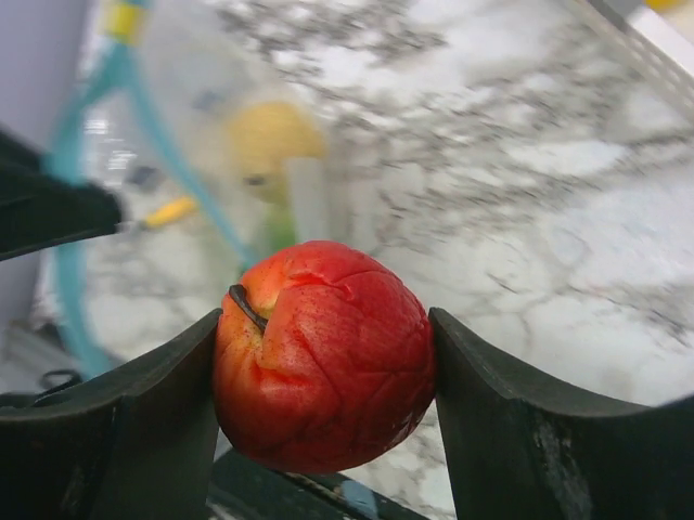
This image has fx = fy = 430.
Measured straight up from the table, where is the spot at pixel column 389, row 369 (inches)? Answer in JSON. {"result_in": 9.3}
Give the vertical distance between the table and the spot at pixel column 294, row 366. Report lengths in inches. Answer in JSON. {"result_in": 9.9}
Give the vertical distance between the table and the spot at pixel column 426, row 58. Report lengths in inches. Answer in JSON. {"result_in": 0.0}
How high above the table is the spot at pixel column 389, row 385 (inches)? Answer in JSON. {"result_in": 9.3}
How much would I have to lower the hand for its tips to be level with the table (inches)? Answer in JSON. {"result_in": 8.0}
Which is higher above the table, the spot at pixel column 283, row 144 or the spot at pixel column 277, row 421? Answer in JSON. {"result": "spot at pixel column 277, row 421"}
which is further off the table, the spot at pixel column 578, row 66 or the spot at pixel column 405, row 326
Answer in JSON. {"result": "spot at pixel column 405, row 326"}
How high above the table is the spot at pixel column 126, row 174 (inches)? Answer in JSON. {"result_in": 1.7}
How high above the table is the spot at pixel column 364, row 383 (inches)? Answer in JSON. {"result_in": 9.5}
